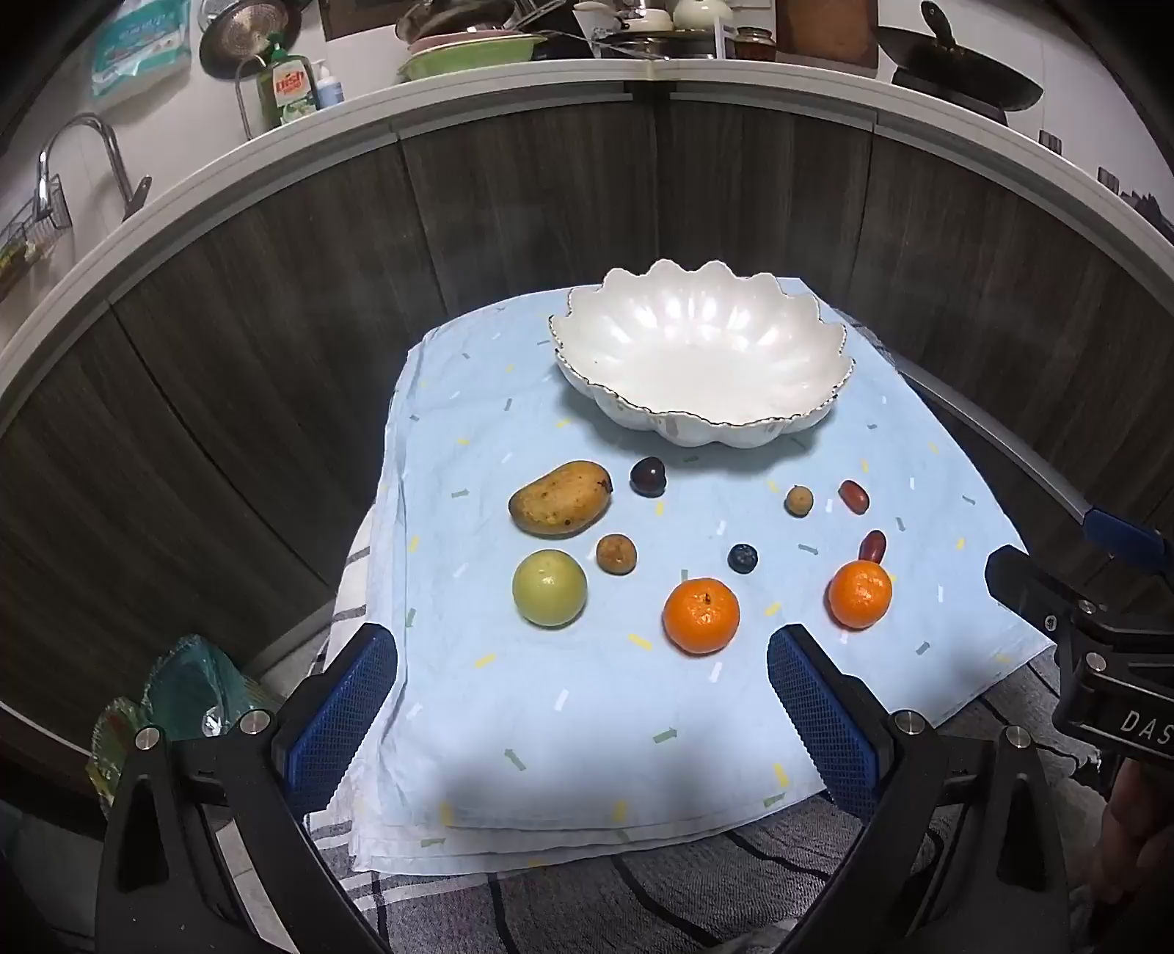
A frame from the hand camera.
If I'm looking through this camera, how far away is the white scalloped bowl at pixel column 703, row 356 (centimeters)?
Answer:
44.7 cm
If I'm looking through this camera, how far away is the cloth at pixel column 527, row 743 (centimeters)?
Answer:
23.6 cm
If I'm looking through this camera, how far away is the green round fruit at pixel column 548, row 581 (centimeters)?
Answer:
26.4 cm
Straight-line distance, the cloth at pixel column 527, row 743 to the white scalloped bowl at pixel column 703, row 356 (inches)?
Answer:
15.6 in
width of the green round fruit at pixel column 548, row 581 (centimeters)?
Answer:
4.5 cm
